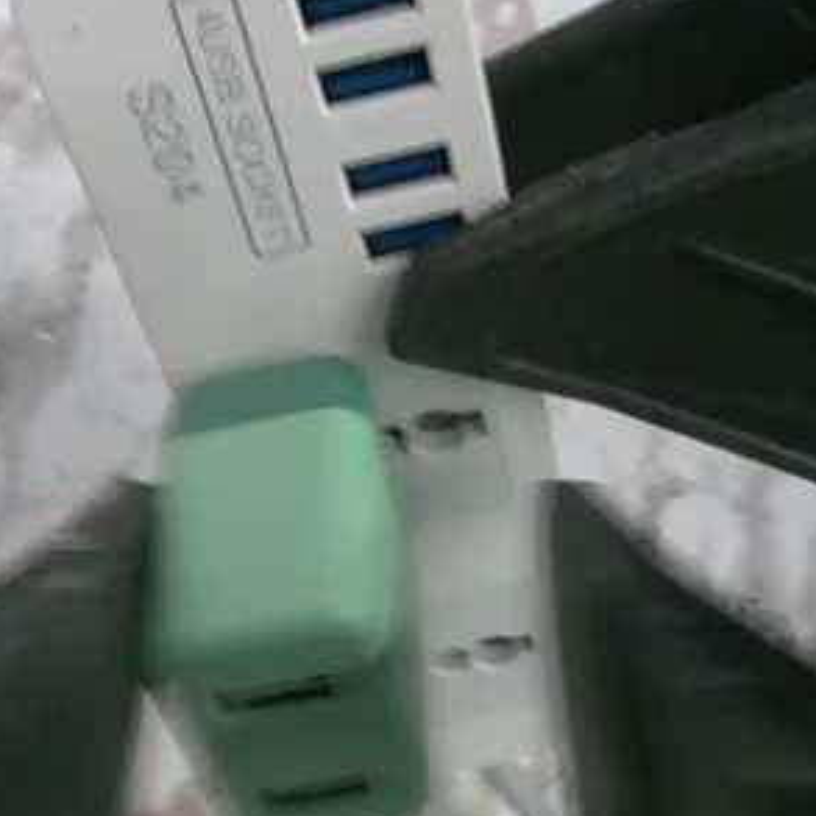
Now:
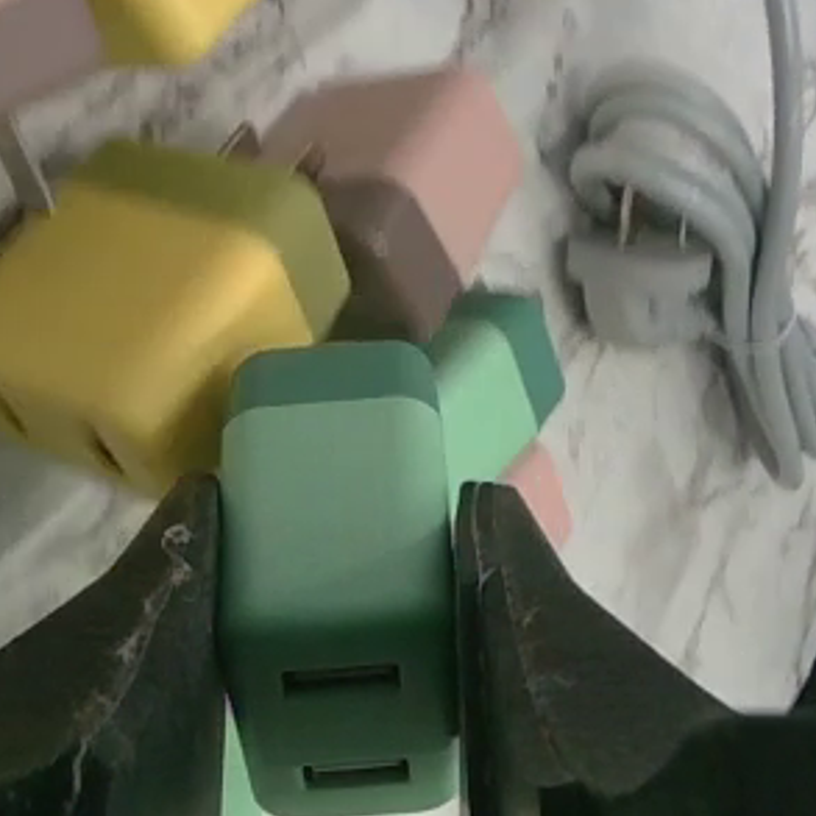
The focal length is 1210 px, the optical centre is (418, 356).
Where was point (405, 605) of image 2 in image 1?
out of view
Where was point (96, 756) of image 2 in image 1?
on the gripper
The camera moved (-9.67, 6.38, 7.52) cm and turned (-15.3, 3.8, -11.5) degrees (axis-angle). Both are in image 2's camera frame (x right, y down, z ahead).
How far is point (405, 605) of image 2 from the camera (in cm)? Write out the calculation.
In image 1: out of view, so can't triangulate
Estimated depth ≈ 12.7 cm
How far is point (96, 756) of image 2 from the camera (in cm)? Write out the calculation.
In image 1: it moves with the camera, so can't triangulate
Estimated depth ≈ 6.8 cm
